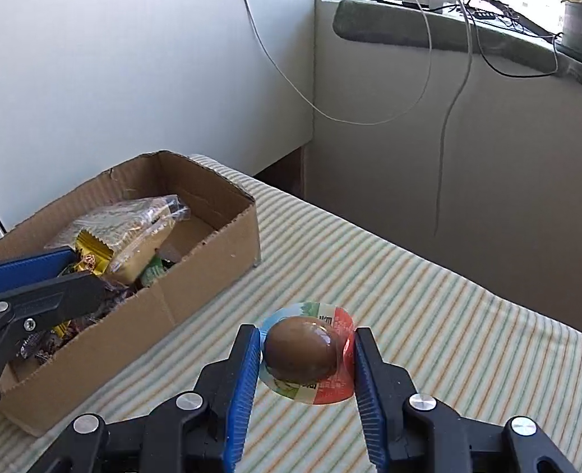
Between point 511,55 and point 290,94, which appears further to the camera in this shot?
point 290,94

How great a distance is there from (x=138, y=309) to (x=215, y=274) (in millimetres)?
70

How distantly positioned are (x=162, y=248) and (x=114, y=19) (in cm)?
28.3

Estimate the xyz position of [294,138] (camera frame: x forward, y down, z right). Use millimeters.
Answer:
(714, -207, 6)

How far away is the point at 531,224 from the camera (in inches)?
20.08

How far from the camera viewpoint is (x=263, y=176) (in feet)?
2.718

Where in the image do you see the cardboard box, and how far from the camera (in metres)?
(209, 259), 0.244 metres

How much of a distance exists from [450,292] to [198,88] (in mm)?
426

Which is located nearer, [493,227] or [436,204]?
[493,227]

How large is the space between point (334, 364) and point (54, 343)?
23.4 centimetres

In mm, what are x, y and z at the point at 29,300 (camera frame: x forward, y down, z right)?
(102, 23, -99)

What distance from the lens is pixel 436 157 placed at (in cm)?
58.2

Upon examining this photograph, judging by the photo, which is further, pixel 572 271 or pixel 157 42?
pixel 572 271

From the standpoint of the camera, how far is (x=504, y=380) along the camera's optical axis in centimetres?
20.7

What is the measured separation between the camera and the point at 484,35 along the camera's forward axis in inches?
16.13

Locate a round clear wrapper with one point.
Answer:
(306,351)

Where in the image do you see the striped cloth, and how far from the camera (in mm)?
[495,360], 222 mm

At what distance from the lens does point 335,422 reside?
0.199 m

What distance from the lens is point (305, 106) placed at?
0.691 metres

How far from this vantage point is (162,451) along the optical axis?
59 mm
